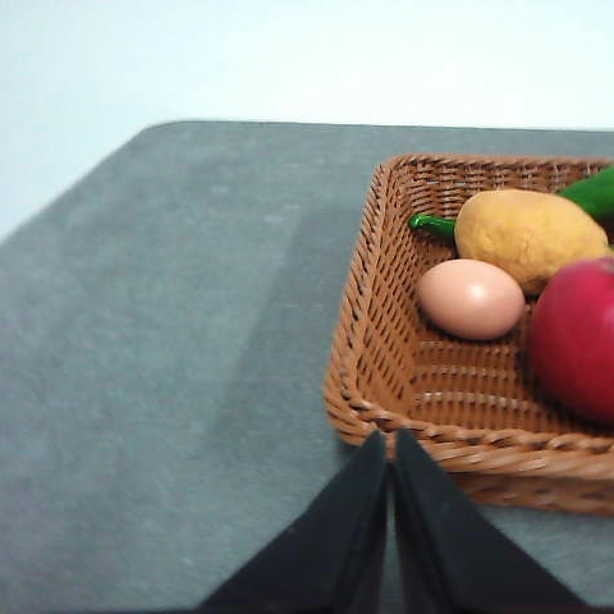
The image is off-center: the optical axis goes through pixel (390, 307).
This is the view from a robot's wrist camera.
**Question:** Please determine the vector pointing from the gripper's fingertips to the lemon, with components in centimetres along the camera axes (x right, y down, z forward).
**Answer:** (7.8, -7.3, 21.3)

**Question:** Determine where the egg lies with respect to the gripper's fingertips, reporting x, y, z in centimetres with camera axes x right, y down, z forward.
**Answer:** (4.2, -3.4, 18.5)

